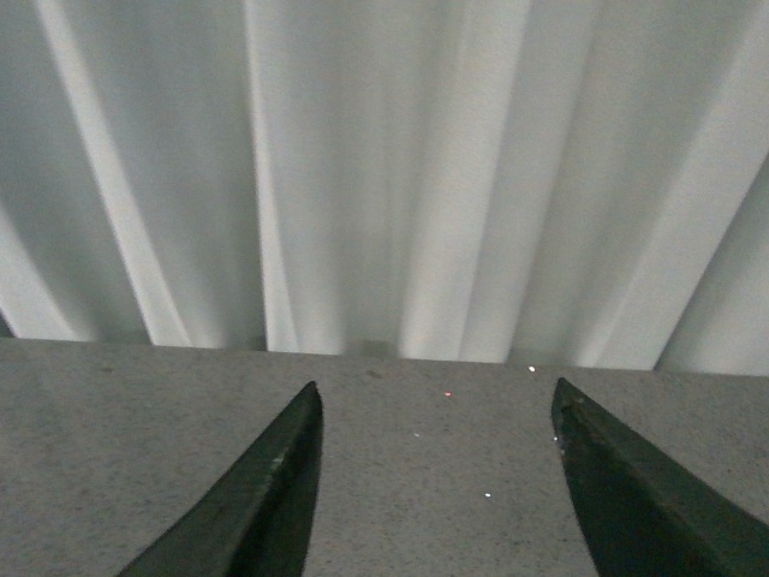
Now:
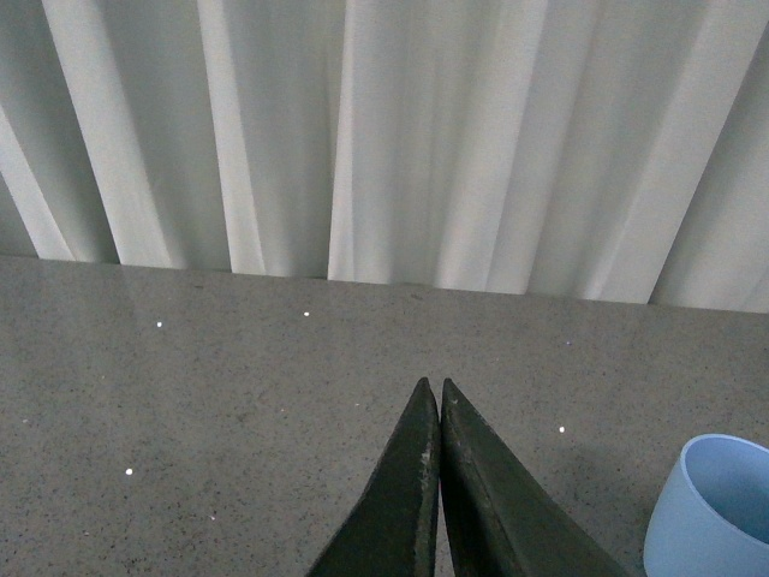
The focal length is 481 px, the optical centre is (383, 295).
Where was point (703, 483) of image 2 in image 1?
out of view
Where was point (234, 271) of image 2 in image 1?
[155, 342]
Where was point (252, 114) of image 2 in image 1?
[142, 171]
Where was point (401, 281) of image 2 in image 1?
[356, 353]
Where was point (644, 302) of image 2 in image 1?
[650, 369]
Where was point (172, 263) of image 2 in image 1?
[77, 337]
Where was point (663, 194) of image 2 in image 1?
[677, 255]
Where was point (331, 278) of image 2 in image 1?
[270, 350]
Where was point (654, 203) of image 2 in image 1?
[665, 266]
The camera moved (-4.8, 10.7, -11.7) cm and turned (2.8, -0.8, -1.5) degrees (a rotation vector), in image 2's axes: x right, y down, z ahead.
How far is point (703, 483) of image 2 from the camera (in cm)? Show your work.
Match in image 1: out of view, so can't triangulate
Depth by eye ≈ 31.6 cm
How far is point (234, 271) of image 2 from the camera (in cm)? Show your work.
Match in image 1: (155, 342)
Lens distortion: small
Corrected for the turn = (155, 342) rotated by (-2.8, 0.8, 1.5) degrees = (160, 360)
Disparity in y = 360 - 271 = 89 px
Pixels from centre = 360 - 295 = 65 px
Depth = (focal length · move down - pixels from centre · move ahead) / disparity = (481 · 10.7 - 65 · (-11.7)) / 89 = (5146.7 - (-760.5)) / 89 = 5907.2 / 89 = 66.4 cm
